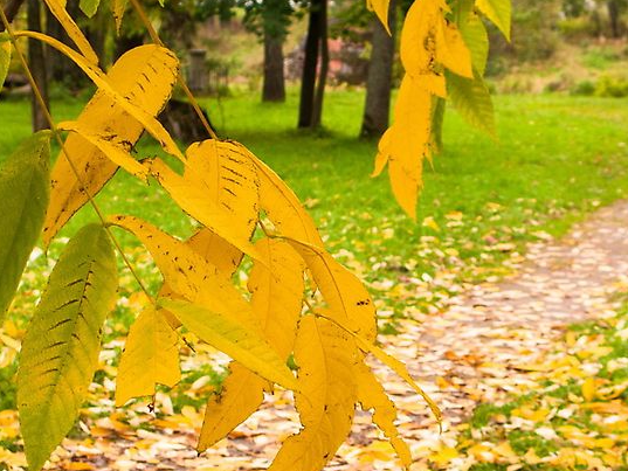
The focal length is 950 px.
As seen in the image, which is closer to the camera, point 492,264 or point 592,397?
point 592,397

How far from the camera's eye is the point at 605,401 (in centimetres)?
437

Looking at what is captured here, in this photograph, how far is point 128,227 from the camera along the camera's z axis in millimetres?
503

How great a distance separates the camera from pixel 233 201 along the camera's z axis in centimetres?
57

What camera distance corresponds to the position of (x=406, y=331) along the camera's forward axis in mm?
5827

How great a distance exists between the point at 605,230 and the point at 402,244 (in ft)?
7.99

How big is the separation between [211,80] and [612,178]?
12054 mm

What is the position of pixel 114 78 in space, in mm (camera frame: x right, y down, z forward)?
(-123, -97, 590)

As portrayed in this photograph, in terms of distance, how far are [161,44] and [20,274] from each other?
227 mm

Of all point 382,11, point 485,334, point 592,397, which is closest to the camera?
point 382,11

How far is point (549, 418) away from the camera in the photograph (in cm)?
419

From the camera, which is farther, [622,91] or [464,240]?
[622,91]

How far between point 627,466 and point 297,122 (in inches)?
513

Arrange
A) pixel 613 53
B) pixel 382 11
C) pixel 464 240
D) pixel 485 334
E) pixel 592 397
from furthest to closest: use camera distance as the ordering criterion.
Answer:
1. pixel 613 53
2. pixel 464 240
3. pixel 485 334
4. pixel 592 397
5. pixel 382 11

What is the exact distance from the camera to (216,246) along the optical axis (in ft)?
2.03

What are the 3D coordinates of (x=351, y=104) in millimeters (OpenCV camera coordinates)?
(821, -2867, 20644)

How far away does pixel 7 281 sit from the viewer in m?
0.47

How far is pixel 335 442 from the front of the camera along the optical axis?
0.59 m

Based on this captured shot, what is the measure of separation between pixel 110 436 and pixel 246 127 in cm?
1179

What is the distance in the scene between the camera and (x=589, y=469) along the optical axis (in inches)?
142

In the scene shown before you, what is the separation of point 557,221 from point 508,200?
846 millimetres

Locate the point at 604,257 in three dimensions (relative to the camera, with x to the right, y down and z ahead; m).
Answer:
(2.46, 0.19, 7.91)

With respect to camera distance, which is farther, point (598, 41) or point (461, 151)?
point (598, 41)
